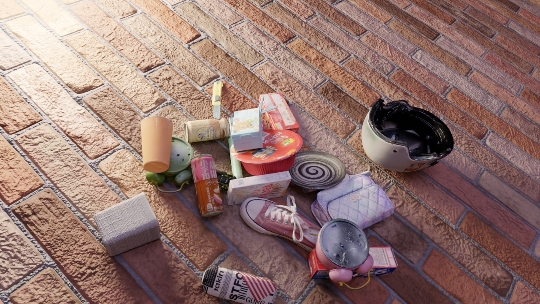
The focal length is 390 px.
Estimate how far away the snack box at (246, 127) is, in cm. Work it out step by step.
Endpoints: (246, 109), (246, 150)
Real size ≈ 11.1 cm
Apparent size = 150 − 109 = 41 px
Depth = focal length × real size ÷ apparent size = 390 × 11.1 ÷ 41 = 105.6 cm
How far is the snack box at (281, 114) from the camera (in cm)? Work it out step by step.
Endpoints: (275, 92), (294, 131)
Real size ≈ 13.5 cm
Apparent size = √((294 − 275)² + (131 − 92)²) = 43 px
Depth = focal length × real size ÷ apparent size = 390 × 13.5 ÷ 43 = 122.4 cm
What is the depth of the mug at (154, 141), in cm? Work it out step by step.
Endpoints: (157, 115), (156, 172)
Real size ≈ 13.7 cm
Apparent size = √((157 − 156)² + (172 − 115)²) = 57 px
Depth = focal length × real size ÷ apparent size = 390 × 13.7 ÷ 57 = 93.7 cm
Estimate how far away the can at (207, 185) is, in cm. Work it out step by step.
Endpoints: (200, 154), (213, 216)
Real size ≈ 15.3 cm
Apparent size = √((213 − 200)² + (216 − 154)²) = 63 px
Depth = focal length × real size ÷ apparent size = 390 × 15.3 ÷ 63 = 94.7 cm
